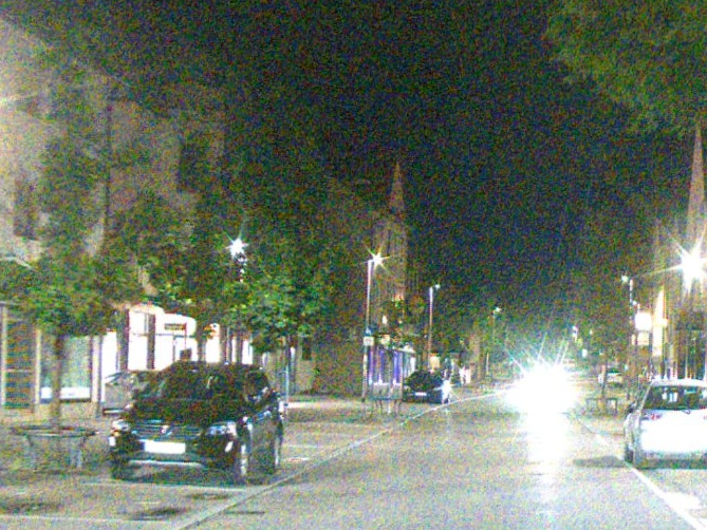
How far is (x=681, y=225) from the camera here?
78.3 meters

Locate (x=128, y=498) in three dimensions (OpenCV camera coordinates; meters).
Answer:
(-2.83, 2.84, 22.01)

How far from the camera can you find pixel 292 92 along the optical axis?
49391 millimetres

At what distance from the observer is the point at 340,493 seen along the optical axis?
23.9 m

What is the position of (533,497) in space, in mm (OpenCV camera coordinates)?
(2399, 2971, 22684)

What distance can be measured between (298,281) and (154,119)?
1742 cm

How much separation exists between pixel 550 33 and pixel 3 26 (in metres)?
30.0

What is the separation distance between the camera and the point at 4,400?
1659 inches

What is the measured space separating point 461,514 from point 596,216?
44.5 m

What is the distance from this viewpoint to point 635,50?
13.1m

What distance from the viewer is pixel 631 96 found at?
1444 cm

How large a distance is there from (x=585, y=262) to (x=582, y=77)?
165ft

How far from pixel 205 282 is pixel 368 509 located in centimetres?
1735

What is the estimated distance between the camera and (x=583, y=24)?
13263mm

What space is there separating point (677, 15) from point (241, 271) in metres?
26.6

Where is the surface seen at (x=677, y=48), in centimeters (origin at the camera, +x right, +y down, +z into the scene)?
(247, -159, 1298)

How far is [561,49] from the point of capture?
13513 mm

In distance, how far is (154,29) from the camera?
6928cm
